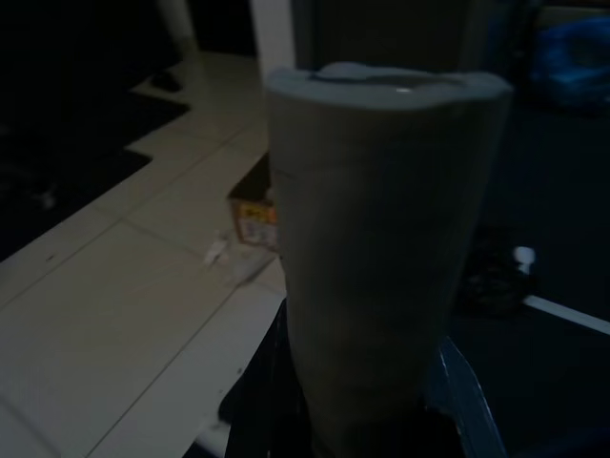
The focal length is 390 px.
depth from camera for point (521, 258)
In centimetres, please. The camera is 108.3 centimetres from point (521, 258).
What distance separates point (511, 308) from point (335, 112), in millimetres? I'd say 1088 millimetres.
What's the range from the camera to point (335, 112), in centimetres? The depth is 5.6 centimetres.
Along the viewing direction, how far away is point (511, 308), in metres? Estimated at 0.990 metres.
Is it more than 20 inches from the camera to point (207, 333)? yes
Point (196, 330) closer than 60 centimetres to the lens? no
